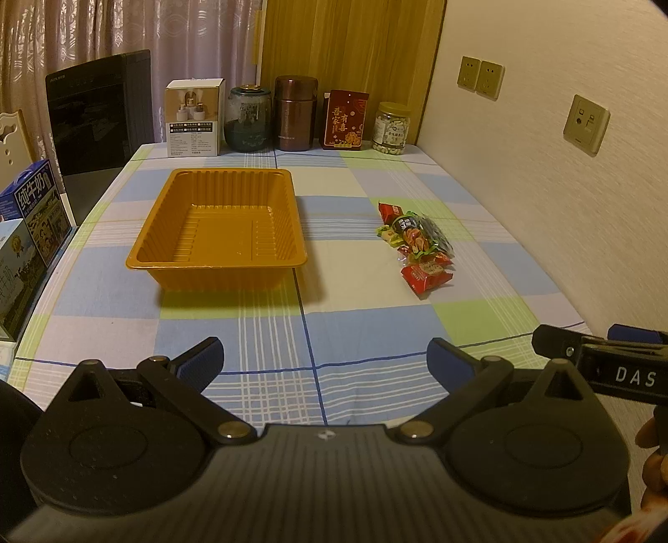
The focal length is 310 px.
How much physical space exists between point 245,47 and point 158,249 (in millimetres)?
1387

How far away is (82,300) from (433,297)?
19.05 inches

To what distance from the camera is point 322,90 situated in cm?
77.2

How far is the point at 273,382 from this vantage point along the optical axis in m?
0.296

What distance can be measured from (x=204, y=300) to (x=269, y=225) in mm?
189

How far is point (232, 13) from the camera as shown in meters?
1.120

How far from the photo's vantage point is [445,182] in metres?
0.740

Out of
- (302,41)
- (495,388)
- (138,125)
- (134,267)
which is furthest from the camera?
(138,125)

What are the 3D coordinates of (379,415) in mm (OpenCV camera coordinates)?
(54, 149, 278)

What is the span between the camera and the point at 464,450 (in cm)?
5.0

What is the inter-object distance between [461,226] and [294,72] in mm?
579

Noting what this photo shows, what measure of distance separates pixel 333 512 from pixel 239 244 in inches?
17.40

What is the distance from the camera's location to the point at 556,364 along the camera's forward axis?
2.92 inches

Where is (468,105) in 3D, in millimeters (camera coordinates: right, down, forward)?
(369, -406, 668)

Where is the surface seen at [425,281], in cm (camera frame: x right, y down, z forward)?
(13.5, 2.3, 40.3)

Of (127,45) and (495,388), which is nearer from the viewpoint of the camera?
(495,388)

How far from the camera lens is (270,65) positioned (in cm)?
69.5

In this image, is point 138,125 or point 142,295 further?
point 138,125

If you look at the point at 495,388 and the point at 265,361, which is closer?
the point at 495,388

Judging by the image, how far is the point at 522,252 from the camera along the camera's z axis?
537 millimetres

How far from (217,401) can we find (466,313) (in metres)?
0.331

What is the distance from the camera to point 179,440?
5.2 centimetres

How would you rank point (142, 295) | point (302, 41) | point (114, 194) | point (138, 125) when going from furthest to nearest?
point (138, 125) > point (302, 41) > point (114, 194) > point (142, 295)
